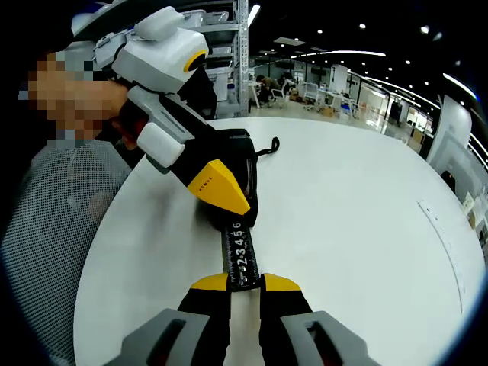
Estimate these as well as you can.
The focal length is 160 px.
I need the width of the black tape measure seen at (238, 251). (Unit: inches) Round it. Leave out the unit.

1

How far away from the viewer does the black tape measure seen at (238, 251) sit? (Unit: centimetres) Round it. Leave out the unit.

13

